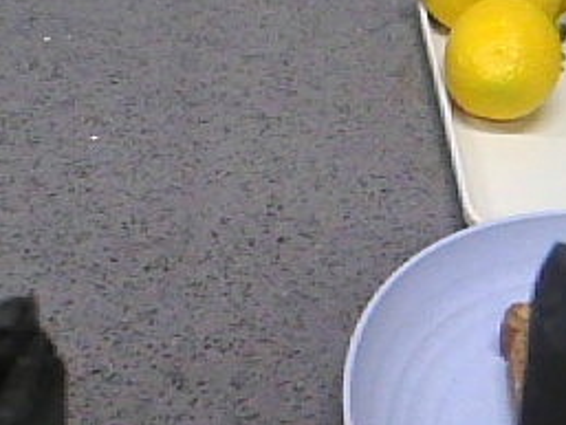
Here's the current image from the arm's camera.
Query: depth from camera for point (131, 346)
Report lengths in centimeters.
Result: I'd say 38.9 cm.
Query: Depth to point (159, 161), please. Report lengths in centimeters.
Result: I'd estimate 48.7 cm.
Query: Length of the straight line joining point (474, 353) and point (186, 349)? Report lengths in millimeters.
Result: Roughly 103 mm.
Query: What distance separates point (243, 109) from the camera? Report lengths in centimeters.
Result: Somewhere near 53.1 cm.
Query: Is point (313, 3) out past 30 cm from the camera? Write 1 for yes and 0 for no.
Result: 1
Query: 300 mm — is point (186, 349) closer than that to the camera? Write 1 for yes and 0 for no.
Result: 0
